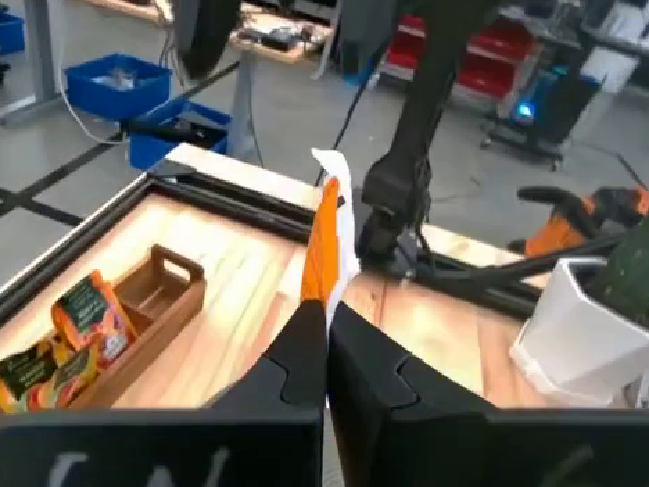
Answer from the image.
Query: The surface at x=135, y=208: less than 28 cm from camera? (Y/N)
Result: N
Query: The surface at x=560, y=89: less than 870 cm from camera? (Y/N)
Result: Y
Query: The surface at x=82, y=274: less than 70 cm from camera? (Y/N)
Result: Y
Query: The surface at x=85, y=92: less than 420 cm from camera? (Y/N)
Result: Y
